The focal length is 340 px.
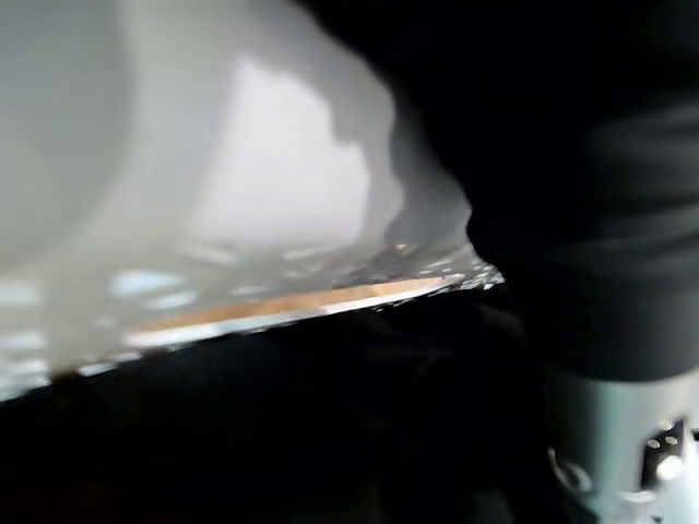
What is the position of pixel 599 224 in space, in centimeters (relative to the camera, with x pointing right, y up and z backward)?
(3.2, 0.8, -4.5)

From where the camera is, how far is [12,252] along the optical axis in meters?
0.041

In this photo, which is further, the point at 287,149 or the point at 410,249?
the point at 410,249

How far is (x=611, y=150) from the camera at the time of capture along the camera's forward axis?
0.131 ft

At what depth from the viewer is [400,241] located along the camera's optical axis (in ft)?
0.243

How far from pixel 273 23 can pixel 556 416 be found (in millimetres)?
77

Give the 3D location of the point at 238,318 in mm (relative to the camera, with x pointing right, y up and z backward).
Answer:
(-22, -7, -64)

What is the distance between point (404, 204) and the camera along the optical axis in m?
0.066

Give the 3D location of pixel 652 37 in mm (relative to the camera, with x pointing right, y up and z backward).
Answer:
(29, 24, -33)

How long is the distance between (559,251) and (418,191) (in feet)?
0.090

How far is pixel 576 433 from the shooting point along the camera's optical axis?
6.1 centimetres

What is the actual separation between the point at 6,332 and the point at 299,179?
3.9 cm

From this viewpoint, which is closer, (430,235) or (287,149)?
(287,149)

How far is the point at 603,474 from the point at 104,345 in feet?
0.284

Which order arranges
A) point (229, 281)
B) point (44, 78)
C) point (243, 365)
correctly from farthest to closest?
point (243, 365) → point (229, 281) → point (44, 78)

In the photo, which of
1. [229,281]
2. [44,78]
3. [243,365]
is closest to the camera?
[44,78]

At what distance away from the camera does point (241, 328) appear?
0.222 feet

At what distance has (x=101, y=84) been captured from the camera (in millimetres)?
32

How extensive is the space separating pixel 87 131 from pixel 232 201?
0.64 inches

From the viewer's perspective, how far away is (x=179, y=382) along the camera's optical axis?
66 mm

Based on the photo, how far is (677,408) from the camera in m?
0.052

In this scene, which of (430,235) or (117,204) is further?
(430,235)
